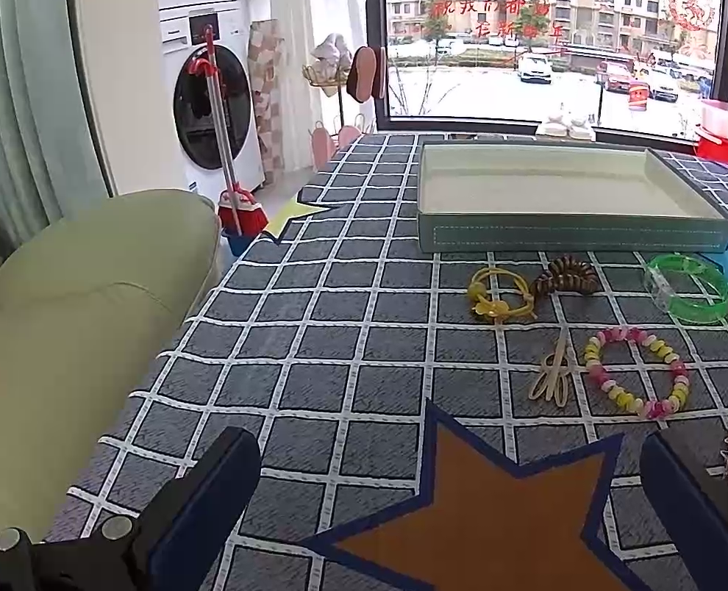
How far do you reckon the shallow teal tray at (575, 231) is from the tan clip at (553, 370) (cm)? 14.7 cm or so.
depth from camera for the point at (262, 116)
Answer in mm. The camera is 1916 mm from the point at (262, 116).
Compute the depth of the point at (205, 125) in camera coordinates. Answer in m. 1.556 m, roughly.
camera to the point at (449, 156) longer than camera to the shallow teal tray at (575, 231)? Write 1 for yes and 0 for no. 1
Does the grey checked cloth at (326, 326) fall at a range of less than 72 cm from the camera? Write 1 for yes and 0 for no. 1
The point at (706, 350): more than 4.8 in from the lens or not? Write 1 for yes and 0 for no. 1
